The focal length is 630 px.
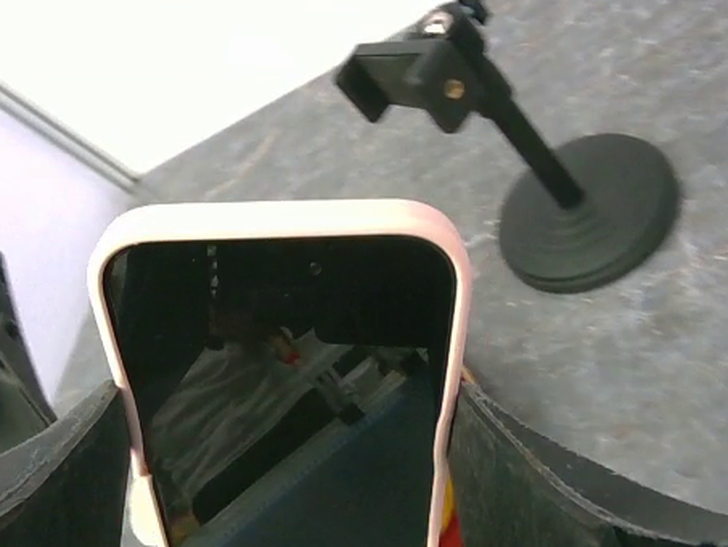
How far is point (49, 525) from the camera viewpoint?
0.086m

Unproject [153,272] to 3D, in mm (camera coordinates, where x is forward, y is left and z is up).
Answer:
(120, 41, 0)

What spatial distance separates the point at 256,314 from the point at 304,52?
713mm

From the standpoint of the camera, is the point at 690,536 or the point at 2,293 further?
the point at 2,293

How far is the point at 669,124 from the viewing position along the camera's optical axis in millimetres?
419

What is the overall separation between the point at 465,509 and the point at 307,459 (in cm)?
3.8

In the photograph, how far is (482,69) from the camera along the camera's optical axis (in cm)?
30.4

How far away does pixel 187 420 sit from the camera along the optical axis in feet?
0.455

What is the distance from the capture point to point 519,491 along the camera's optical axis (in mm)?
100

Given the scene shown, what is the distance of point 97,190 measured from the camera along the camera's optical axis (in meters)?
1.011

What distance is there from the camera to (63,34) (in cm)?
81.4

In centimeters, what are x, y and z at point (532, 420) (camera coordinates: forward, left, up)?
(37.4, -9.8, -8.7)

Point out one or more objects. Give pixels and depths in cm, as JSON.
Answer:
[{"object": "phone", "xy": [293, 436], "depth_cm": 14.3}]

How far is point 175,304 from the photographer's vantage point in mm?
124

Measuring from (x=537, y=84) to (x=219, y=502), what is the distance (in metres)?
0.450

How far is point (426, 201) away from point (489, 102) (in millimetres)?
219

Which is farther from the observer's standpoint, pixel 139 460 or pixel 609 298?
pixel 609 298

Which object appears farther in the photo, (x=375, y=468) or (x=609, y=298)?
(x=609, y=298)
